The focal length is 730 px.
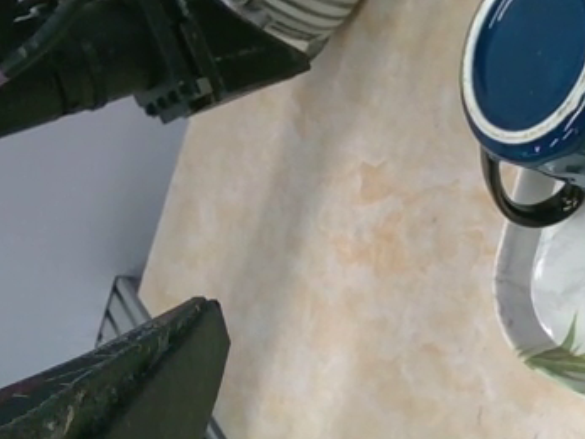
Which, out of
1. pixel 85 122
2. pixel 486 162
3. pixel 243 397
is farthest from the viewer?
pixel 85 122

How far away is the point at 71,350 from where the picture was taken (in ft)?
2.870

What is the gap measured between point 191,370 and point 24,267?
72.4 cm

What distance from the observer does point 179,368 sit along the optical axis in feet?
0.428

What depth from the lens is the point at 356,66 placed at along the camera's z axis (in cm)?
51.5

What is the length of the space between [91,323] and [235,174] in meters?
0.313

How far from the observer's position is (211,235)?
67.7 centimetres

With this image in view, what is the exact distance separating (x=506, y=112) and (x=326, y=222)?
0.272 m

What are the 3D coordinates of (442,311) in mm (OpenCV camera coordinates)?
(84, 52, 404)

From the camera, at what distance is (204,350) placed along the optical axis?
0.143 meters

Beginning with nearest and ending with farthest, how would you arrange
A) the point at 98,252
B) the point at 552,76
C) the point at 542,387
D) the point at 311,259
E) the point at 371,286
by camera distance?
the point at 552,76 → the point at 542,387 → the point at 371,286 → the point at 311,259 → the point at 98,252

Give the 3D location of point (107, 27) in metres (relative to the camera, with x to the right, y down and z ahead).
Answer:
(-0.098, -0.105, 0.430)

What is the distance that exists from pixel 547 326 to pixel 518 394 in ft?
0.130

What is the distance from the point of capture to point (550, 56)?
9.54 inches

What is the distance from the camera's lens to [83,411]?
10.0 centimetres

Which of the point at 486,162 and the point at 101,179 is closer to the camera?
the point at 486,162

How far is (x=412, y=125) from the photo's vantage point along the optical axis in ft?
1.483

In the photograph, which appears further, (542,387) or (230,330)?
(230,330)

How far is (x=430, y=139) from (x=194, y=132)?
14.10 inches

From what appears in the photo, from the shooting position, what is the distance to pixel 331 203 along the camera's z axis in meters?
0.519

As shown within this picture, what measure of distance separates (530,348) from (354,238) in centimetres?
18.2

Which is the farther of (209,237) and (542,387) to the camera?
(209,237)

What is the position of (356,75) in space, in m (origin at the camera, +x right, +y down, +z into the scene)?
(0.046, -0.101, 0.513)
